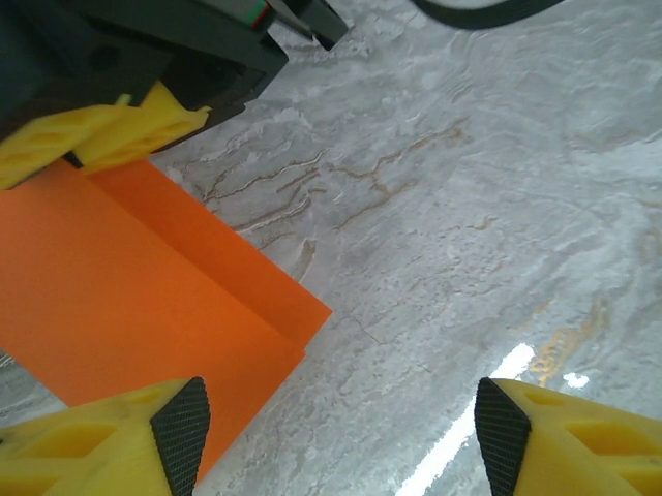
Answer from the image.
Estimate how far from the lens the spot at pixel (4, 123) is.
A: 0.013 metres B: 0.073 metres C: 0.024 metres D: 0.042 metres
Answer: B
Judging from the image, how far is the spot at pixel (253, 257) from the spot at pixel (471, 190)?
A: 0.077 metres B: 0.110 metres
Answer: B
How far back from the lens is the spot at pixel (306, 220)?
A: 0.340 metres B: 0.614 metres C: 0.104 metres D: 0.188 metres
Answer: D
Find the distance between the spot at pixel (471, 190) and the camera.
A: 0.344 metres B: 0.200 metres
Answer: B
